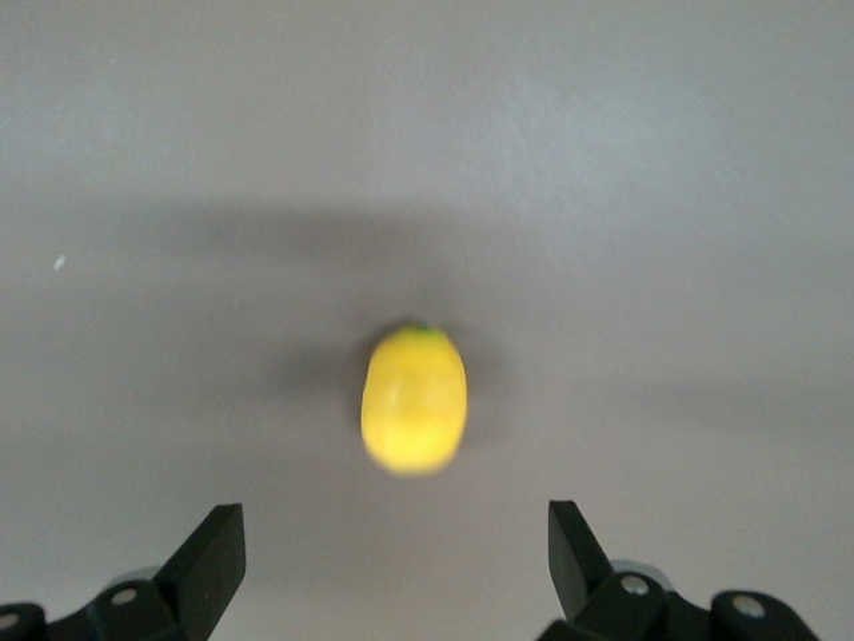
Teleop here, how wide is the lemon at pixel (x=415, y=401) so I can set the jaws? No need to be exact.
0.06 meters
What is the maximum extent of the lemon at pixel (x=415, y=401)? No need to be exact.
0.09 meters
